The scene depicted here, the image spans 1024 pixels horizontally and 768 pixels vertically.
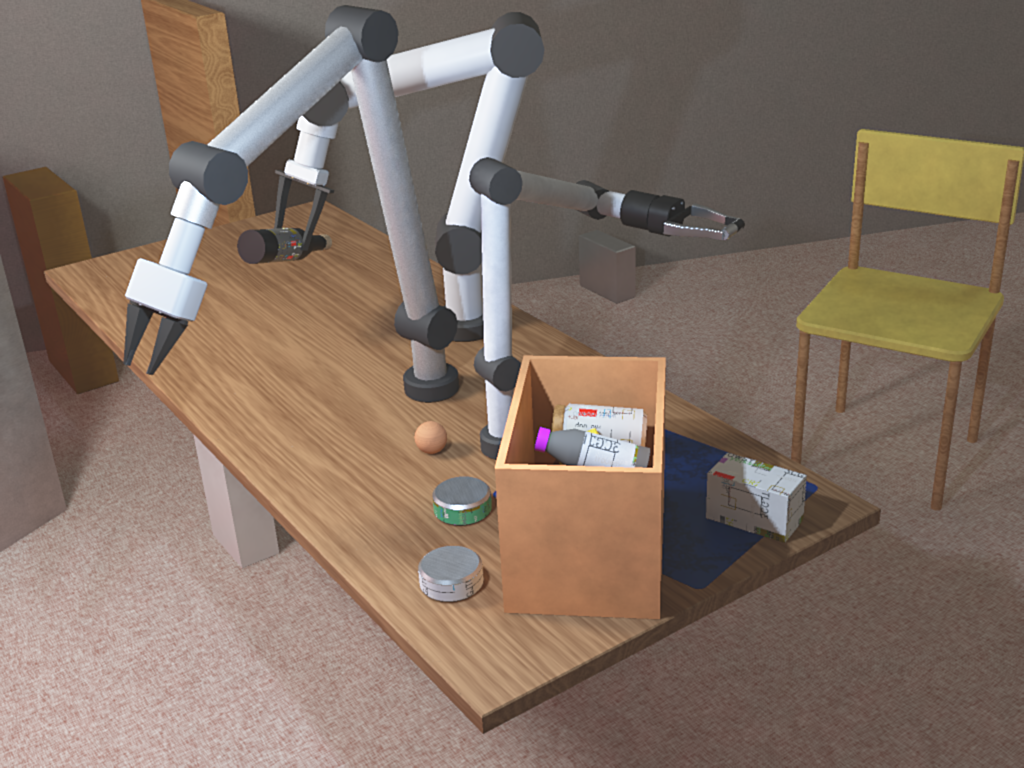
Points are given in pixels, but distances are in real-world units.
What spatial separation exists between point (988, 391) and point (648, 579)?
2.535 meters

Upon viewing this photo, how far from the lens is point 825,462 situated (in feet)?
11.221

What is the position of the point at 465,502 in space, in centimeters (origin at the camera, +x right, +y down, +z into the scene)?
(-6.6, 16.9, 176.5)

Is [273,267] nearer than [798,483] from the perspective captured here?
No

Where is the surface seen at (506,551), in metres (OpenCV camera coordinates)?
(-0.007, 0.210, 1.549)

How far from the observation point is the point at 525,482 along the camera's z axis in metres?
1.496

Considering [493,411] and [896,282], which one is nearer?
[493,411]

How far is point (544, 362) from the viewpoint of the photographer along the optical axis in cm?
174.3

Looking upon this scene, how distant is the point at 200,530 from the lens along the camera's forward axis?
3273mm

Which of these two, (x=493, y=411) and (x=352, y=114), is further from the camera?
(x=352, y=114)

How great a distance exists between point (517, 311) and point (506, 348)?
56.6 cm

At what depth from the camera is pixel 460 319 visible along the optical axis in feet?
7.560

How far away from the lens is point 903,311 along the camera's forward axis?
3.186m

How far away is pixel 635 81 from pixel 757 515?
9.639 ft

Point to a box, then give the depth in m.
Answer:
(755, 497), 1.695 m

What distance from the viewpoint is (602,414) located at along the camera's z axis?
1689 mm

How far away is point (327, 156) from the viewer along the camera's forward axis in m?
4.225

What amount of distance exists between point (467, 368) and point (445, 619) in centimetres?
70.0
